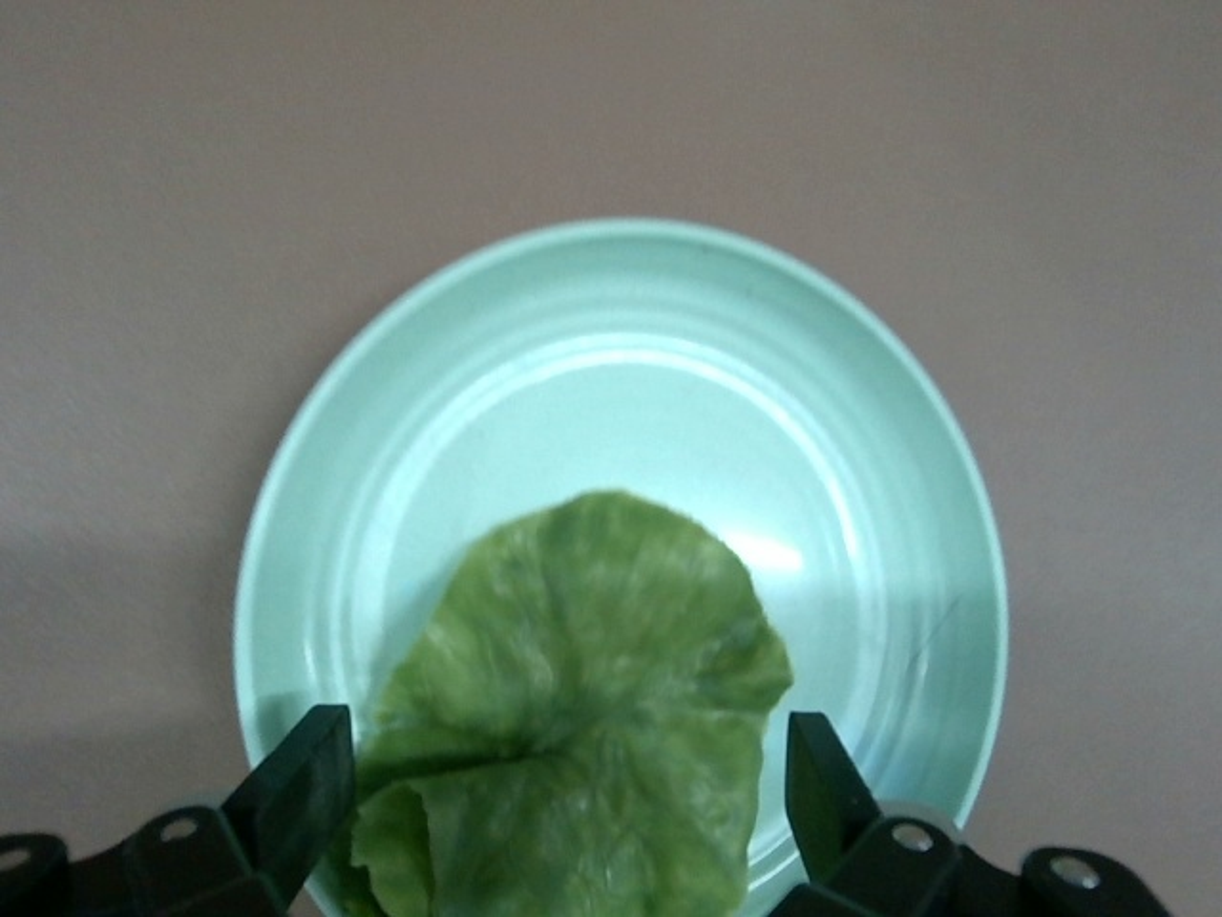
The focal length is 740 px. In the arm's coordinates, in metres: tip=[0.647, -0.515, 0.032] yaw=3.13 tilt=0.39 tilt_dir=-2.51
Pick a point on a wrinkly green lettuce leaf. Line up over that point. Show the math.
Wrinkly green lettuce leaf: at (575, 717)
Where the gripper would land: (551, 730)
Offset right in the image ≈ 0.006 m
Offset up in the image ≈ 0.003 m
Image right, in the arm's axes = (cos(yaw), sin(yaw)) = (cos(3.13), sin(3.13)) = (-1.000, 0.012)
Image up, in the arm's axes = (-sin(yaw), cos(yaw)) = (-0.012, -1.000)
Move = offset right · image right + offset up · image up = 0.006 · (-1.000, 0.012) + 0.003 · (-0.012, -1.000) = (-0.006, -0.003) m
Goal = tip + move = (0.647, -0.515) + (-0.006, -0.003) = (0.641, -0.518) m
Length of the move = √((-0.006)² + (-0.003)²) = 0.007 m
Already lined up (within 0.02 m)? 0.007 < 0.02, so yes
